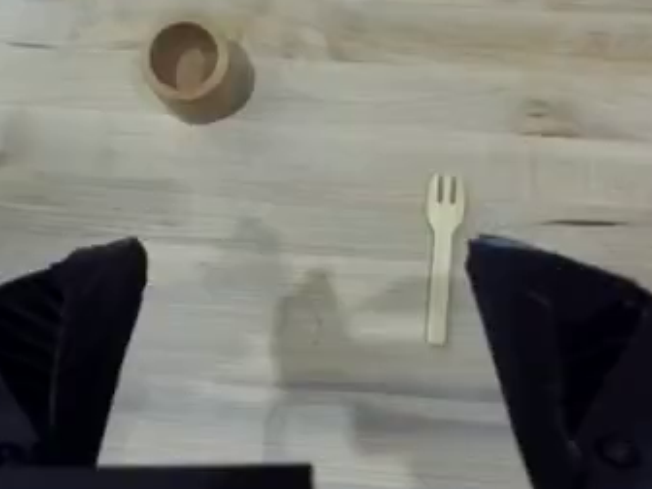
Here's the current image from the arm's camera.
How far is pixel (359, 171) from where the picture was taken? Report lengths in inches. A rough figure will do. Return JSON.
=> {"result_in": 19}
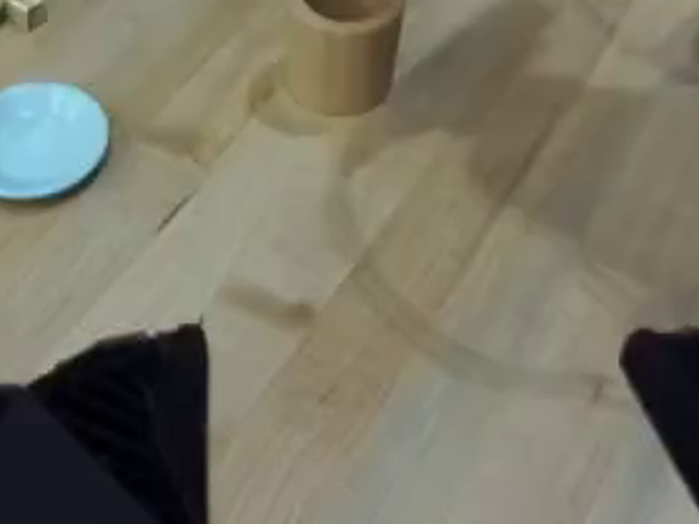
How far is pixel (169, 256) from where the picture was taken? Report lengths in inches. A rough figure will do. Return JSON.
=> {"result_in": 17}
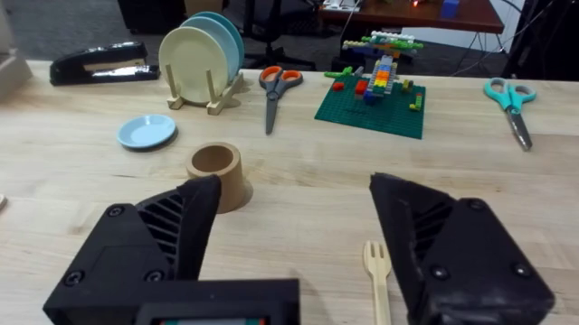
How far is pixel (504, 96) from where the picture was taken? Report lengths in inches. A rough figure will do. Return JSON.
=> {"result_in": 22}
